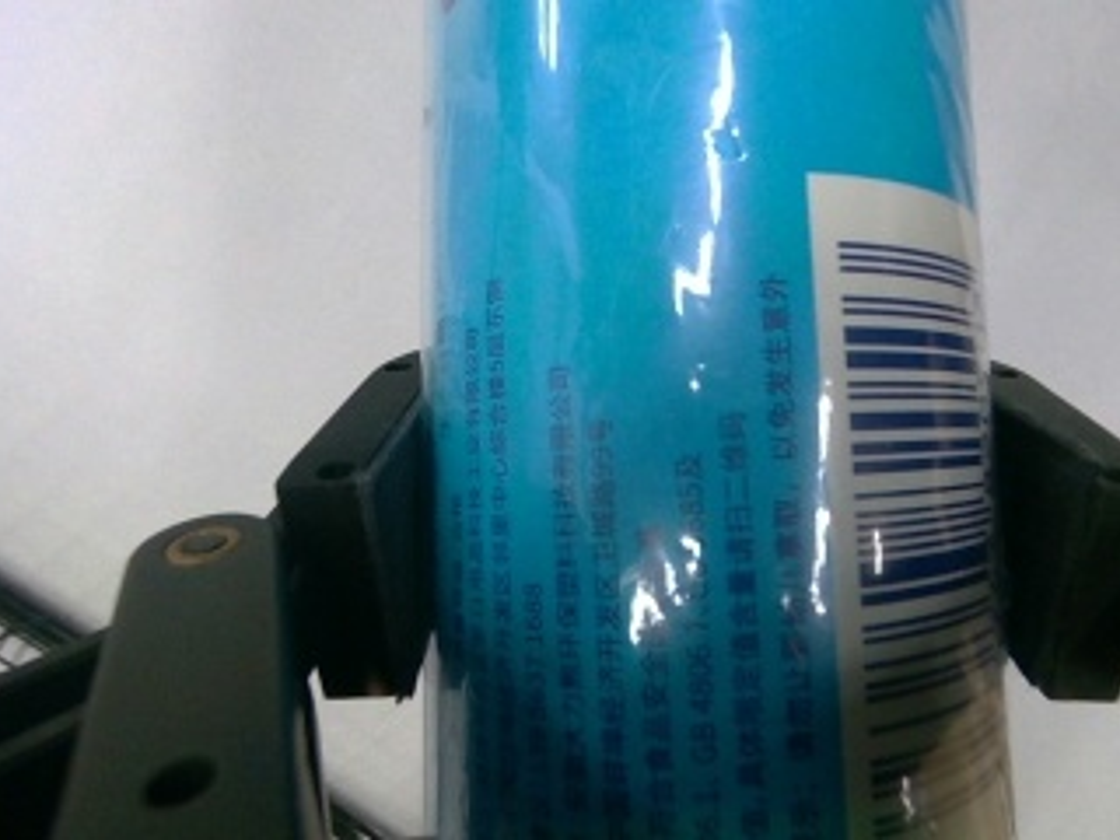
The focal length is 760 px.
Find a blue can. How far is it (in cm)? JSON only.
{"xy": [719, 638], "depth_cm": 6.7}
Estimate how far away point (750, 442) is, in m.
0.069
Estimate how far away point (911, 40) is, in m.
0.079
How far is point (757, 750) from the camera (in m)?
0.066
